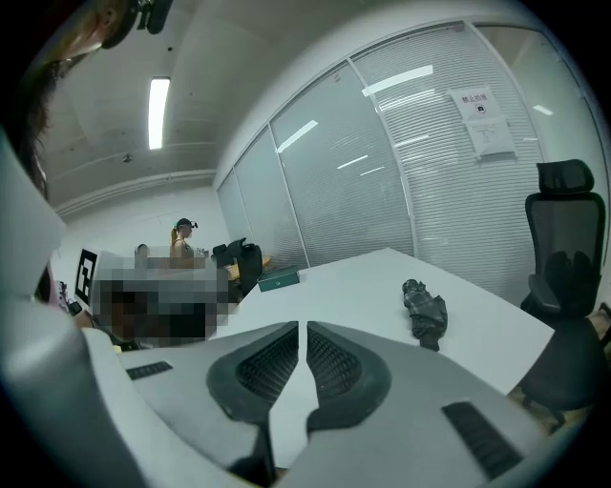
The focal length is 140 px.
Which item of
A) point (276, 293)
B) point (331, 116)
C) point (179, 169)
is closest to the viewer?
point (276, 293)

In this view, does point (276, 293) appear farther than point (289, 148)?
No

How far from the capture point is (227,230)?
2.692 meters

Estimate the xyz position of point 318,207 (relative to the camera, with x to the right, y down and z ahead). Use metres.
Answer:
(0.115, -0.353, 1.297)

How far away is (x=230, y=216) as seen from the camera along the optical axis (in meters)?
2.447

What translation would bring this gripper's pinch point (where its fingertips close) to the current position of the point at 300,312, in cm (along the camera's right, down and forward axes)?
(-1.4, 20.0, 41.2)

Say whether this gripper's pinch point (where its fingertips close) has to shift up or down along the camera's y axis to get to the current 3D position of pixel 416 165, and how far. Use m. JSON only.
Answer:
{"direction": "up", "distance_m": 0.568}

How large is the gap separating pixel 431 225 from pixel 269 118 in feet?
5.993

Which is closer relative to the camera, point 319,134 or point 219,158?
point 319,134

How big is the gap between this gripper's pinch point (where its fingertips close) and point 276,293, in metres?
0.681

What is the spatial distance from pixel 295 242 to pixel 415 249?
1.163 meters

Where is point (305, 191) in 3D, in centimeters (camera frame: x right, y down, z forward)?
(0.1, -51.9, 132.0)

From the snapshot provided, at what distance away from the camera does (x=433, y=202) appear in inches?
28.50

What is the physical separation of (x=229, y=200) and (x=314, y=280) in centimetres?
229.1

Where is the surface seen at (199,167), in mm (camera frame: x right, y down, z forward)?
(-2150, -1582, 2302)

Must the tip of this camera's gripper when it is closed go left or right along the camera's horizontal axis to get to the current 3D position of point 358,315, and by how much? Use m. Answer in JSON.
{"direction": "right", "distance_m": 0.169}

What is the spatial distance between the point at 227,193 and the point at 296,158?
5.396 ft

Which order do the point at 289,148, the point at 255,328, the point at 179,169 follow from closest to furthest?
the point at 255,328 → the point at 289,148 → the point at 179,169

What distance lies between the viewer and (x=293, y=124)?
1.153m

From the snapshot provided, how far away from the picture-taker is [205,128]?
192.5 cm

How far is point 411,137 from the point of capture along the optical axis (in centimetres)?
66.9

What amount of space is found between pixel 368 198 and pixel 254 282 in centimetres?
109.9

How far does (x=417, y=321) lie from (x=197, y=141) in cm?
388.0

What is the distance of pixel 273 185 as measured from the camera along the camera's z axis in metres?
1.553

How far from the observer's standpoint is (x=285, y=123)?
1195mm

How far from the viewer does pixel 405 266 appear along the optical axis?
60.8 cm

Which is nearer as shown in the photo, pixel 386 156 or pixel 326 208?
pixel 386 156
